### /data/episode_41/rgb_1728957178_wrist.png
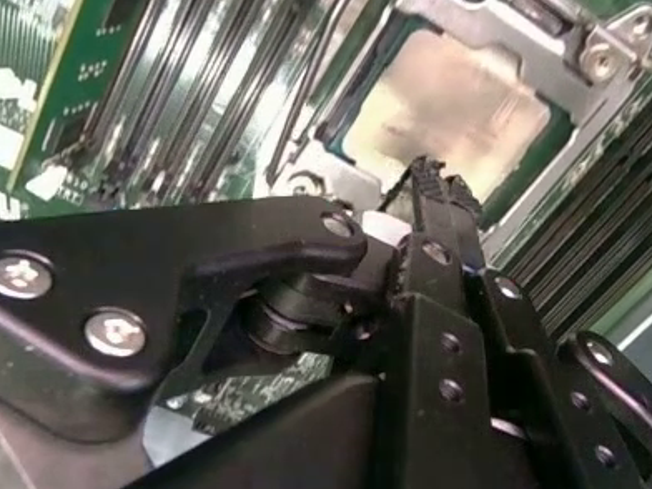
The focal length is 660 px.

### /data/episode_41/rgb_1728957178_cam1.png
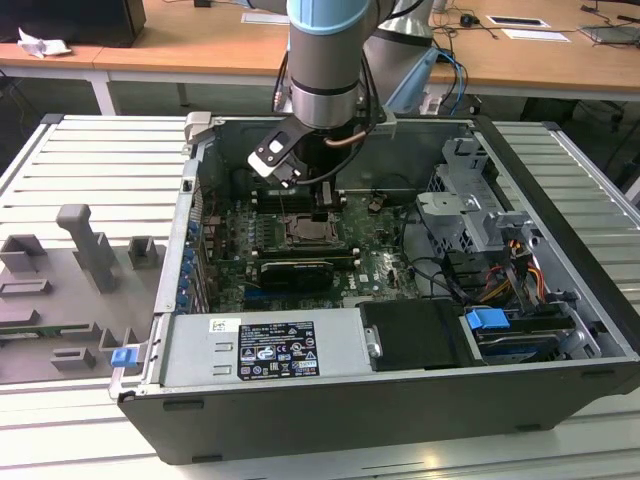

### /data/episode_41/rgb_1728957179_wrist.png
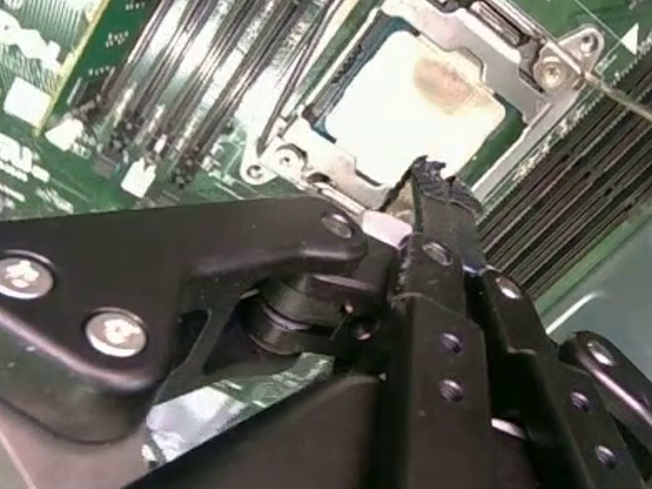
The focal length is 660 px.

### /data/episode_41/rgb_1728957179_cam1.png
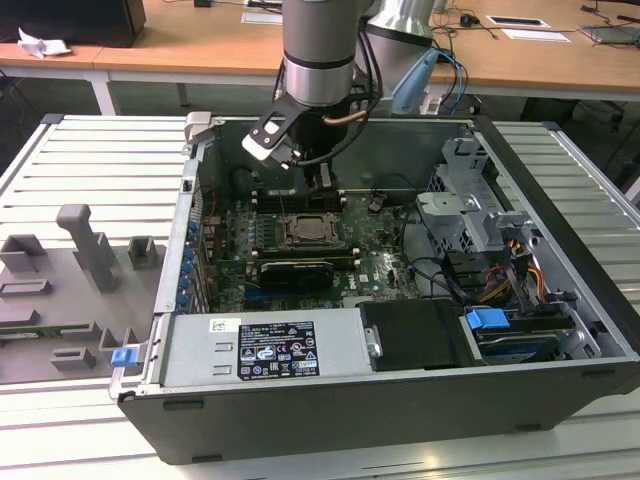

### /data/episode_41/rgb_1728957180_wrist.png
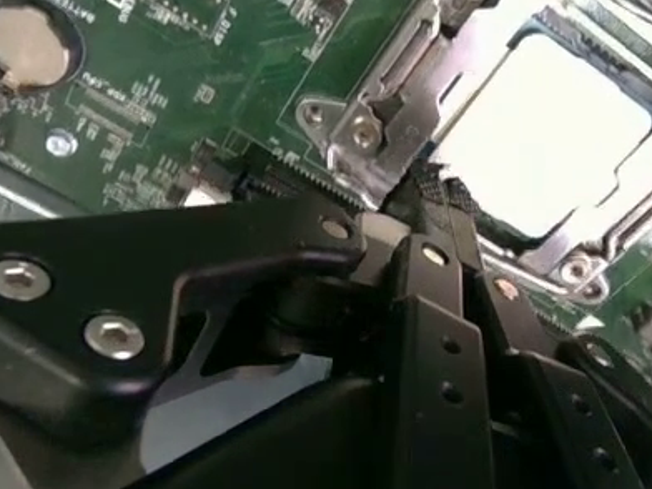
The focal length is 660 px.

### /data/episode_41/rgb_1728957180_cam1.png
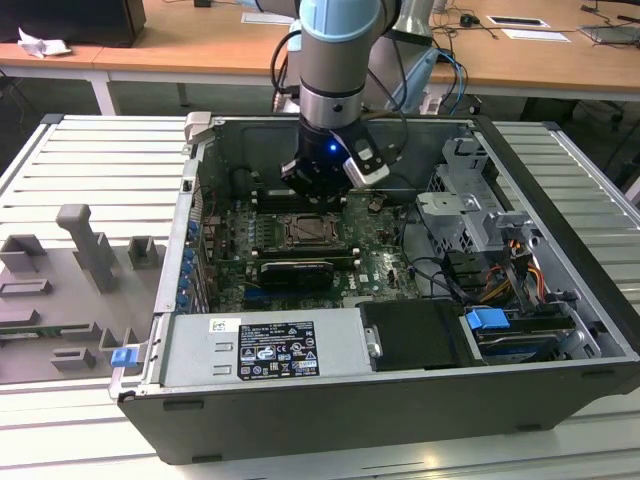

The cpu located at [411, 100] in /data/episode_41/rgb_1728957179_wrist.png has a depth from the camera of 19.2cm.
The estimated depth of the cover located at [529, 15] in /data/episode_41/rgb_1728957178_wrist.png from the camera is 15.2cm.
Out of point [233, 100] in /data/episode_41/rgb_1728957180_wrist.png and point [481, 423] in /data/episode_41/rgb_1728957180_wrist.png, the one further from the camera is point [233, 100] in /data/episode_41/rgb_1728957180_wrist.png.
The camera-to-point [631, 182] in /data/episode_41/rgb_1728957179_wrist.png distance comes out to 20.9cm.
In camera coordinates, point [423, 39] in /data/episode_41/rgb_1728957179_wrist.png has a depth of 18.4cm.
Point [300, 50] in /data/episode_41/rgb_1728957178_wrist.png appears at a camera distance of 16.4cm.
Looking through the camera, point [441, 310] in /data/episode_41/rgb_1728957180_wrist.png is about 9.9cm away.
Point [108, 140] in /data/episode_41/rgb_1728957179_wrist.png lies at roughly 20.0cm from the camera.
